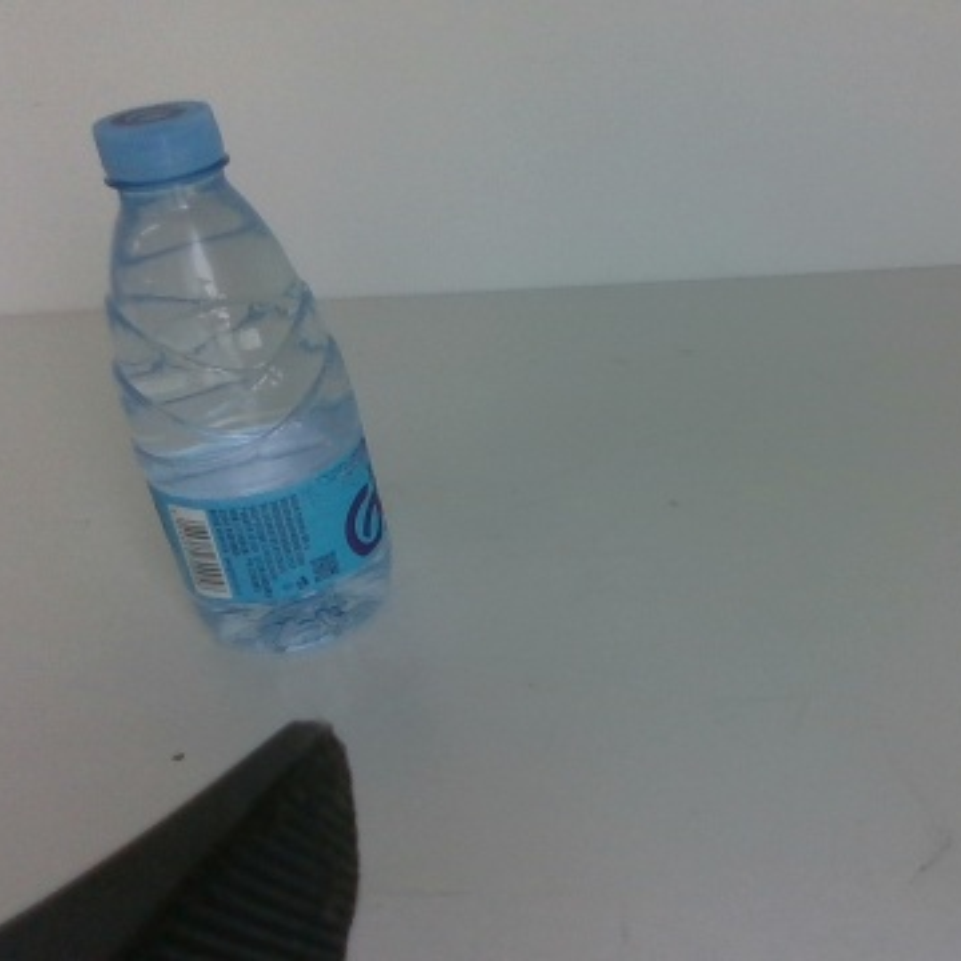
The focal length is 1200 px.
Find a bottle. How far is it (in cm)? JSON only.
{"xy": [233, 375], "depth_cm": 33.9}
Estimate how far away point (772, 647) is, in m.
0.372
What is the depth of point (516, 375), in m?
0.564
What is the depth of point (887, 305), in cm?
60.6
